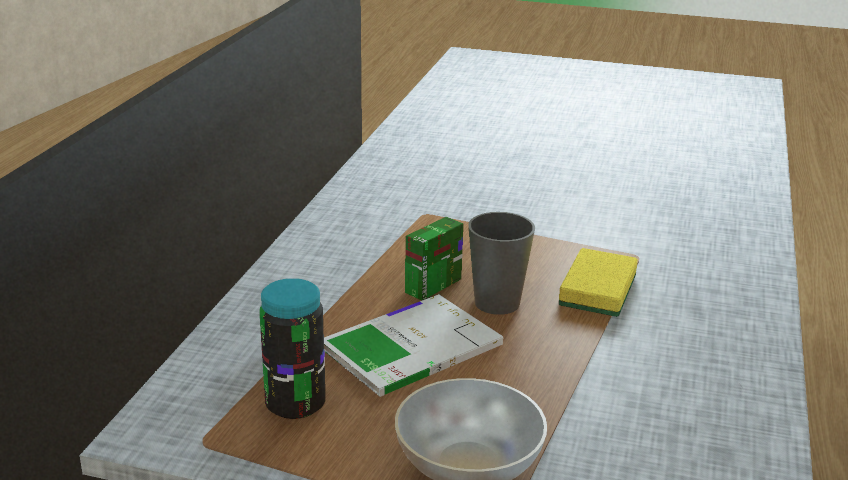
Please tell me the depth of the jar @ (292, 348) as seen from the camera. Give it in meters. The depth at the jar @ (292, 348) is 1.01 m.
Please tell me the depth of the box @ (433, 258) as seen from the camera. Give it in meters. The depth at the box @ (433, 258) is 1.26 m.
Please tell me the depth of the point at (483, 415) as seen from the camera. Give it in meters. The depth at the point at (483, 415) is 1.04 m.
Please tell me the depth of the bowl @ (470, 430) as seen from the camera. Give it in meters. The depth at the bowl @ (470, 430) is 1.03 m.
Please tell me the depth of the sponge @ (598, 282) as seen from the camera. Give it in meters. The depth at the sponge @ (598, 282) is 1.27 m.
